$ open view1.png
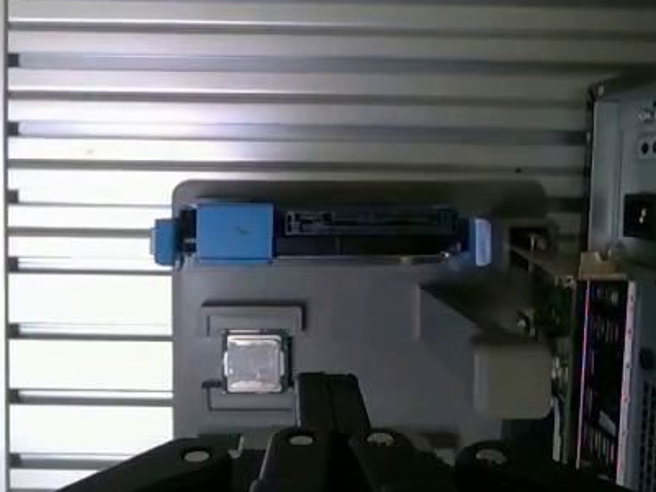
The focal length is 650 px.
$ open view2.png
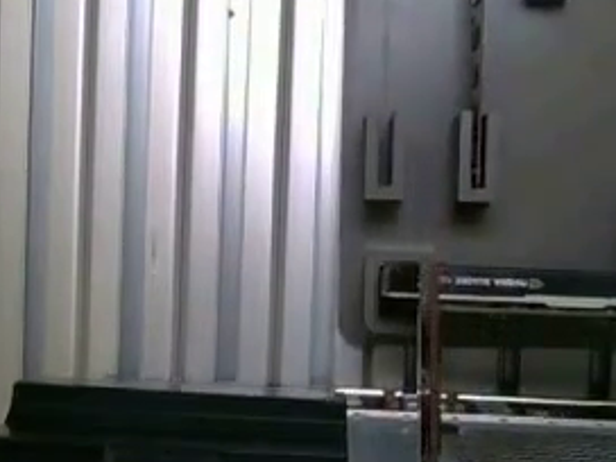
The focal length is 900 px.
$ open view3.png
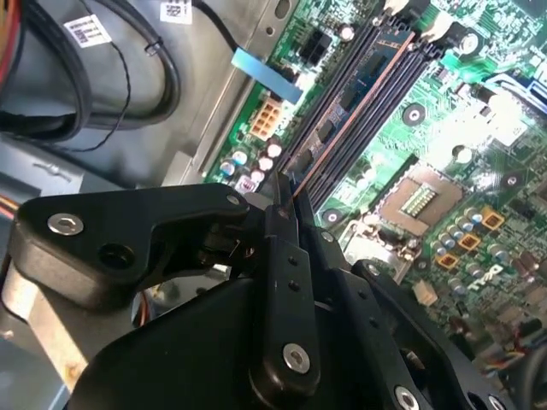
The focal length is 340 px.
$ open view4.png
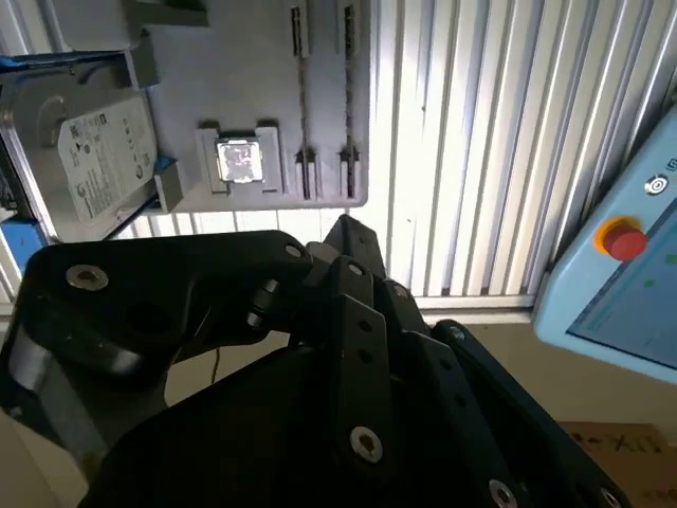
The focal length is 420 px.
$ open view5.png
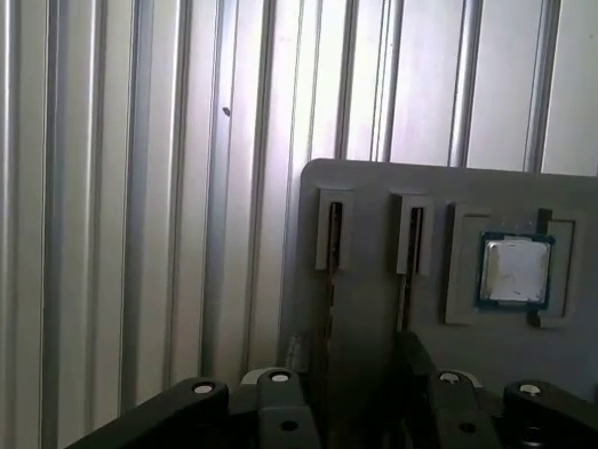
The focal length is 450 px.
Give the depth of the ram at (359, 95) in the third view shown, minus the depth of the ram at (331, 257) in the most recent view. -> -0.038 meters.
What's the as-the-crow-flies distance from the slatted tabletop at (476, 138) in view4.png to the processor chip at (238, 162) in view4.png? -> Approximately 0.197 meters.
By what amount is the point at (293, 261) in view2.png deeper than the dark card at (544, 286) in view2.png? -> Approximately 0.081 meters.
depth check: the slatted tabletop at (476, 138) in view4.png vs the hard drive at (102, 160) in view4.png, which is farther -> The slatted tabletop.
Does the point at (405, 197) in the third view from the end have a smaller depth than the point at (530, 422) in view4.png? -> No.
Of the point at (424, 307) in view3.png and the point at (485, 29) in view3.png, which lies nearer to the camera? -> The point at (485, 29) in view3.png.
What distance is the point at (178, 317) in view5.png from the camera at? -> Approximately 0.233 meters.
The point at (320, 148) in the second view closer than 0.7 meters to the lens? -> Yes.
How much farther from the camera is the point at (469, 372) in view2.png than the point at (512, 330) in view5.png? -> 0.147 meters.
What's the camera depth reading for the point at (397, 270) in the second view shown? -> Approximately 0.301 meters.
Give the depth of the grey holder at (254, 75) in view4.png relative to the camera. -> Approximately 0.313 meters.
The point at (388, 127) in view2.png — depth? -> Approximately 0.358 meters.
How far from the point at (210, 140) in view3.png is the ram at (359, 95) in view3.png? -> Approximately 0.088 meters.
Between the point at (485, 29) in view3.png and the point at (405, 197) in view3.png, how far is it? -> Approximately 0.092 meters.
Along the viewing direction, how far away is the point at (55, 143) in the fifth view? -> Approximately 0.224 meters.
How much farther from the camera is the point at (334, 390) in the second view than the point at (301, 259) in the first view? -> 0.141 meters.
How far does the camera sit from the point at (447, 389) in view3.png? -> Approximately 0.079 meters.
